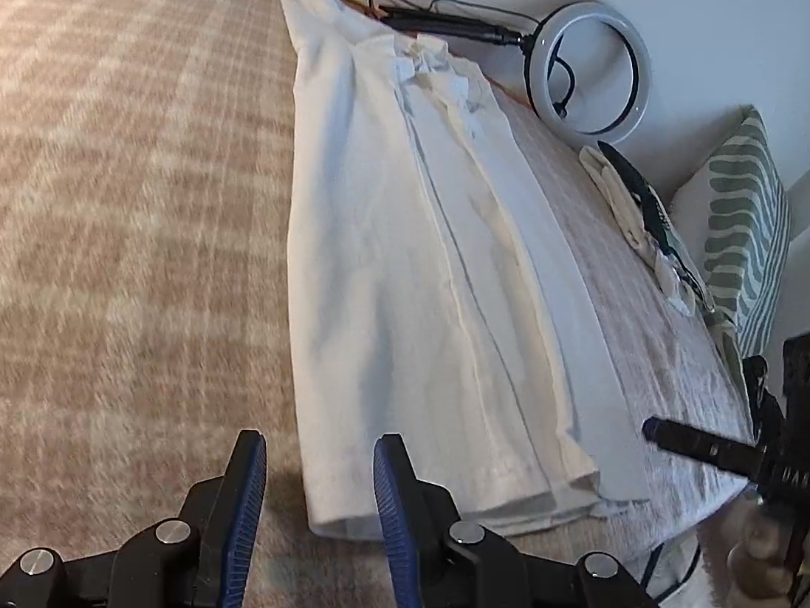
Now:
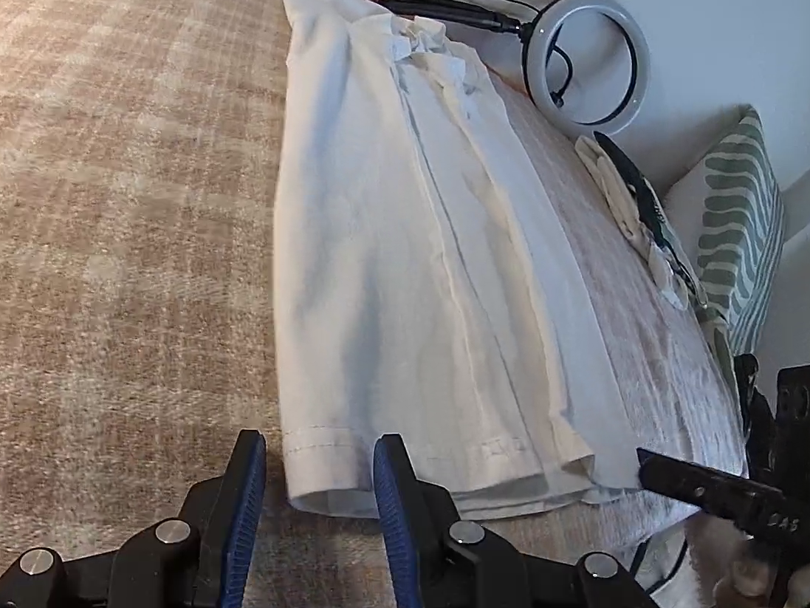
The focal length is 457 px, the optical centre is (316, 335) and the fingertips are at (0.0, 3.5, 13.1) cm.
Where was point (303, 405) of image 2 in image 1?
[321, 435]
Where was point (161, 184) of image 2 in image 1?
[176, 222]
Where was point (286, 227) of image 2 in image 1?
[299, 260]
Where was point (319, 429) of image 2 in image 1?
[337, 458]
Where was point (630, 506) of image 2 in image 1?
[638, 516]
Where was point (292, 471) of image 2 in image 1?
[312, 500]
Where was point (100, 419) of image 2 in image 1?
[129, 455]
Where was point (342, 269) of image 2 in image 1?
[355, 299]
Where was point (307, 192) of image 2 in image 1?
[318, 223]
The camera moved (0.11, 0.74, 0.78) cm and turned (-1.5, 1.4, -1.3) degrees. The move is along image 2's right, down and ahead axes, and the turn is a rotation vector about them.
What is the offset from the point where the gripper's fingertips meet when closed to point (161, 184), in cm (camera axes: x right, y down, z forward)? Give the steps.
Same point in image 1: (176, 222)
Lens distortion: too large to triangulate
Depth: about 16.2 cm
Right of the camera: about -6.0 cm
Down from the camera: about -5.8 cm
From the fingertips = (right, down, depth) - fingertips = (-6.0, -5.8, 16.2) - (0.0, 3.5, 13.1) = (-6.0, -9.3, 3.1) cm
Between the fingers? no
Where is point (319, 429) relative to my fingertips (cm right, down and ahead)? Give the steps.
Same point in image 1: (337, 458)
Lens distortion: too large to triangulate
Depth: about 12.7 cm
Right of the camera = (x - centre x) * depth / focal length = (319 - 316) * 12.7 / 457 = 0.1 cm
Down from the camera = (y - centre y) * depth / focal length = (429 - 335) * 12.7 / 457 = 2.6 cm
From the fingertips = (right, down, depth) - fingertips = (0.1, 2.6, 12.7) - (0.0, 3.5, 13.1) = (0.1, -0.9, -0.4) cm
Between the fingers? yes
